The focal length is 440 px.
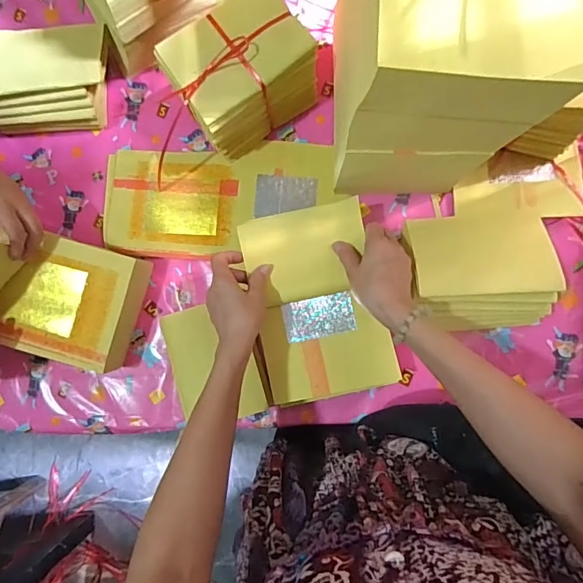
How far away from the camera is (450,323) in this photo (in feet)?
1.926

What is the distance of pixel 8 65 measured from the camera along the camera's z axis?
0.582 metres

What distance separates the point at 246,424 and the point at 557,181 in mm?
537

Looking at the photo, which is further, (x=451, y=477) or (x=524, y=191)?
(x=524, y=191)

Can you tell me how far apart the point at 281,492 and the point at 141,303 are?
12.74 inches

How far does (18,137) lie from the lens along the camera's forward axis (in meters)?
0.658

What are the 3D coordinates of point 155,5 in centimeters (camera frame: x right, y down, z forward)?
(-16.6, -34.9, 53.1)

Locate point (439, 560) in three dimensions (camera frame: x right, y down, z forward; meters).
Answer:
(0.097, 0.178, 0.302)

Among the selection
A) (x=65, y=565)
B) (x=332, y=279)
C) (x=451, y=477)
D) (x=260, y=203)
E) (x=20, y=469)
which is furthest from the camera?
(x=20, y=469)

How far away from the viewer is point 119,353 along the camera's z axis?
60.0 cm

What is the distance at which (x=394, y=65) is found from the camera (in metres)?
0.338

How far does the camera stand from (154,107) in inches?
25.97

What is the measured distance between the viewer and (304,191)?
64.7cm

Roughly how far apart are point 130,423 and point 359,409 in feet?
1.077

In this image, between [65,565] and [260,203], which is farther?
[65,565]

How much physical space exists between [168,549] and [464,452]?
1.018 feet

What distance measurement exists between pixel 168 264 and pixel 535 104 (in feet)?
1.574

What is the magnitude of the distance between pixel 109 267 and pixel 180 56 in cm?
27.6

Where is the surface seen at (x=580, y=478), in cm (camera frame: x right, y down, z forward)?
(21.3, 13.9, 34.4)

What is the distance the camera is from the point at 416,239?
566mm

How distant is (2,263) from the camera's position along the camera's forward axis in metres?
0.536

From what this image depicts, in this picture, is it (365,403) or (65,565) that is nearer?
(365,403)

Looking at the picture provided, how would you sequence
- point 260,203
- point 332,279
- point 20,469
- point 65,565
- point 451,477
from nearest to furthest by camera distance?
point 451,477
point 332,279
point 260,203
point 65,565
point 20,469
